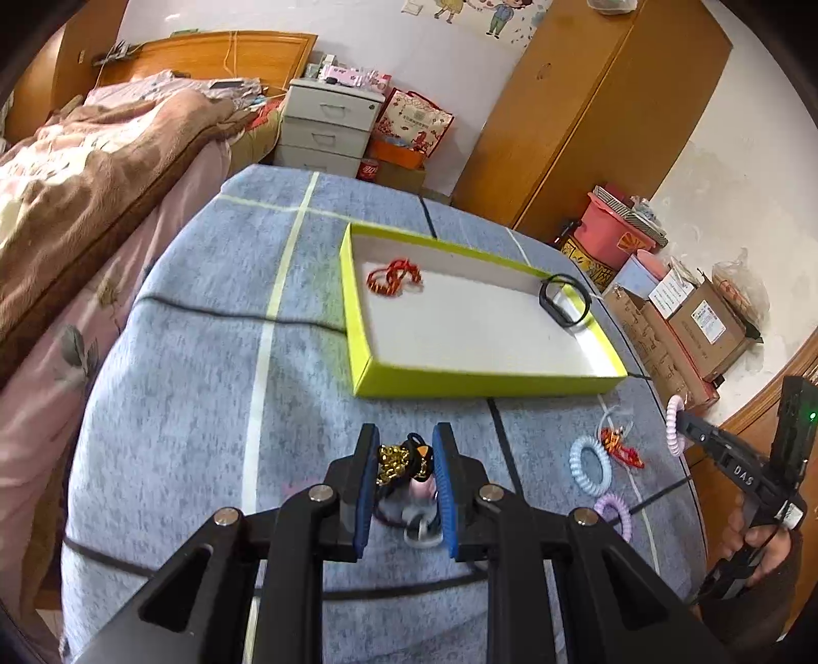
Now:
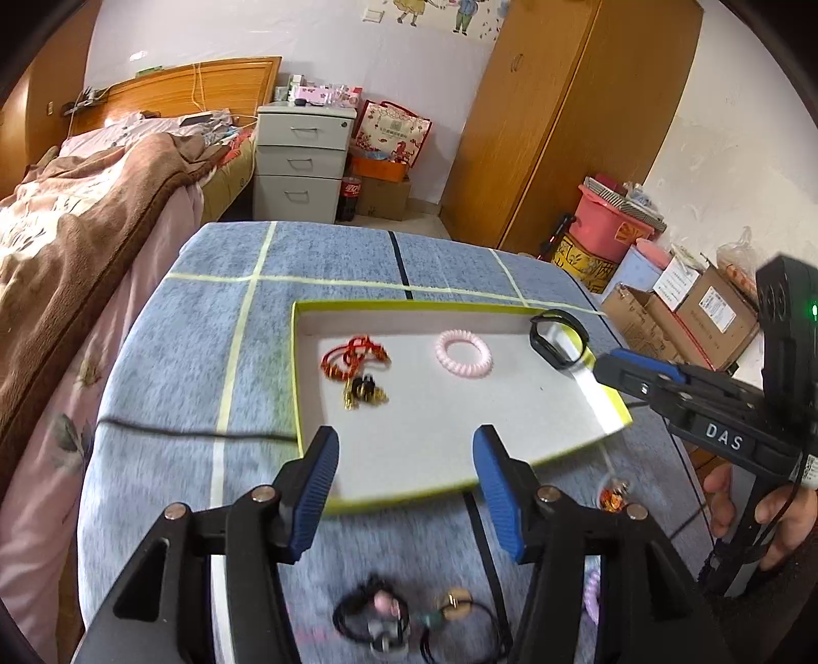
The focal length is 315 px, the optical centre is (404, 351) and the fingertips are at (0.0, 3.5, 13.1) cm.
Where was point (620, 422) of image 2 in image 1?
[615, 373]
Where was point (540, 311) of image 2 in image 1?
[550, 275]
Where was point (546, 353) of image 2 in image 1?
[553, 311]
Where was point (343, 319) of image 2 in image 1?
[386, 247]
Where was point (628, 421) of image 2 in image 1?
[622, 375]
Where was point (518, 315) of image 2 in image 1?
[530, 276]
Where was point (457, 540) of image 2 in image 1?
[483, 439]
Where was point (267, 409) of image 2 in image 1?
[316, 303]
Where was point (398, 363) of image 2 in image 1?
[429, 290]
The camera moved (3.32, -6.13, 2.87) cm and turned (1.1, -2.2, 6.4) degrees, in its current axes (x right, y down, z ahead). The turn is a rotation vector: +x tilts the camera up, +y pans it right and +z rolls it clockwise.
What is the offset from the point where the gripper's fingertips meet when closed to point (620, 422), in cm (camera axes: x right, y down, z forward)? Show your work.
Same point in image 1: (615, 373)
Lens distortion: too large to triangulate
Estimated depth ≈ 24.1 cm
Right of the camera ≈ 20.5 cm
Down from the camera ≈ 6.7 cm
Offset = (right, down, depth) − fingertips = (20.5, 6.7, 24.1) − (0.0, 3.5, 13.1) = (20.5, 3.2, 11.0) cm
Between the fingers? no
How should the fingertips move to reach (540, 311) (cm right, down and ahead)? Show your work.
Same point in image 1: (550, 275)
Lens distortion: too large to triangulate
Estimated depth ≈ 31.1 cm
Right of the camera ≈ 14.5 cm
Down from the camera ≈ -4.3 cm
Offset = (right, down, depth) − fingertips = (14.5, -4.3, 31.1) − (0.0, 3.5, 13.1) = (14.5, -7.8, 18.0) cm
Between the fingers? no
